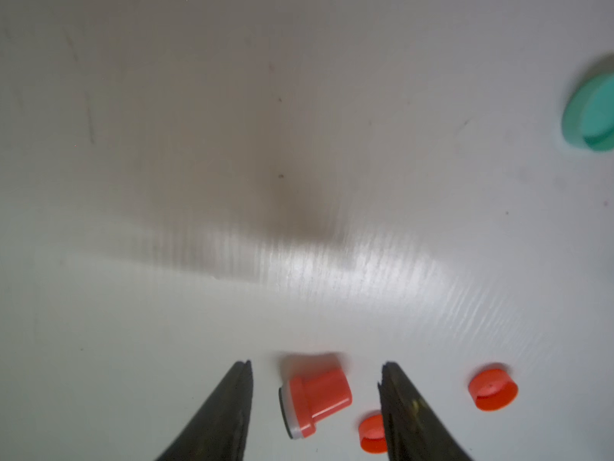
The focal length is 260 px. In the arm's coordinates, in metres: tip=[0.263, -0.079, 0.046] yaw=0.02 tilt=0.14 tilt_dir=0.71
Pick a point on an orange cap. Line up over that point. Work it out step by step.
Orange cap: at (492, 388)
Going straight down, the gripper lands at: (309, 306)
Offset right in the picture ~ 0.115 m
Offset up in the picture ~ -0.063 m
Picture right, in the arm's axes = (cos(yaw), sin(yaw)) = (cos(0.02), sin(0.02)) = (1.000, 0.020)
Picture up, in the arm's axes = (-sin(yaw), cos(yaw)) = (-0.020, 1.000)
Move = offset right * picture right + offset up * picture up = 0.115 * (1.000, 0.020) + (-0.063) * (-0.020, 1.000) = (0.116, -0.061) m
Goal = tip + move = (0.263, -0.079) + (0.116, -0.061) = (0.379, -0.140) m
Length of the move = sqrt(0.116**2 + (-0.061)**2) = 0.131 m
Lined up before the move (within 0.02 m)? 0.131 >= 0.02, so no
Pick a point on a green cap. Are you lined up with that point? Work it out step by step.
Green cap: at (605, 114)
Going straight down, the gripper lands at: (309, 306)
Offset right in the picture ~ 0.116 m
Offset up in the picture ~ 0.084 m
Picture right, in the arm's axes = (cos(yaw), sin(yaw)) = (cos(0.02), sin(0.02)) = (1.000, 0.020)
Picture up, in the arm's axes = (-sin(yaw), cos(yaw)) = (-0.020, 1.000)
Move = offset right * picture right + offset up * picture up = 0.116 * (1.000, 0.020) + 0.084 * (-0.020, 1.000) = (0.114, 0.086) m
Goal = tip + move = (0.263, -0.079) + (0.114, 0.086) = (0.377, 0.007) m
Length of the move = sqrt(0.114**2 + 0.086**2) = 0.143 m
Lined up (within 0.02 m)? 0.143 >= 0.02, so no
